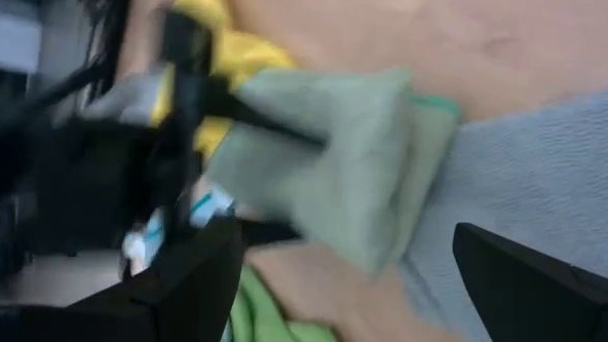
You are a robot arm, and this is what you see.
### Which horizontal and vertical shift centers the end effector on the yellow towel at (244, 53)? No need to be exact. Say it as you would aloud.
Seven centimetres left, then six centimetres up

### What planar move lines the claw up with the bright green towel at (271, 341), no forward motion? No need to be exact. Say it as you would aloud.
Five centimetres left, then seventeen centimetres down

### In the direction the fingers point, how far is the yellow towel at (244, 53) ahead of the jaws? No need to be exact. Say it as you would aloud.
Twenty-one centimetres

